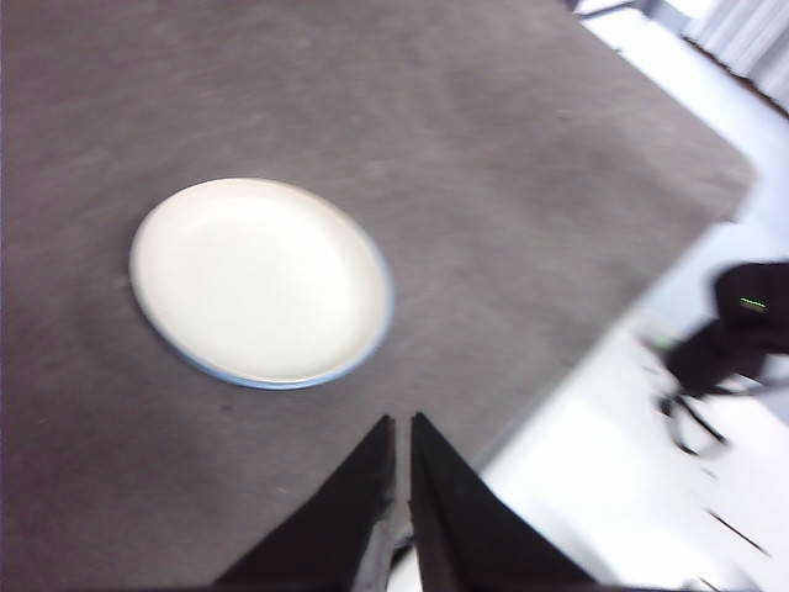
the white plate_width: 21.5 cm
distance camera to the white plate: 48.8 cm
